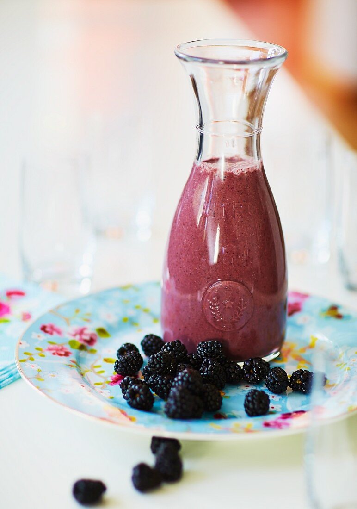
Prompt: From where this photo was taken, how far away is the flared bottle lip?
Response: The depth is 63 cm.

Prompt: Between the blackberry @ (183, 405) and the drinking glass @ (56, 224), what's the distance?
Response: It comes to 30 cm.

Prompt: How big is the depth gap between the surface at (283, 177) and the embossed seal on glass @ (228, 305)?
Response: It's 25 cm deeper.

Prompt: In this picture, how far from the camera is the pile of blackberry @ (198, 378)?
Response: Looks like 58 cm.

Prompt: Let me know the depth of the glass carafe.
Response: Somewhere near 62 cm.

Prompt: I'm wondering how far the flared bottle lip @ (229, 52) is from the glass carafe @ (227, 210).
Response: Best guess: 11 cm.

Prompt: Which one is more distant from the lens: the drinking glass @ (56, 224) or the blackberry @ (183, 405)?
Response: The drinking glass.

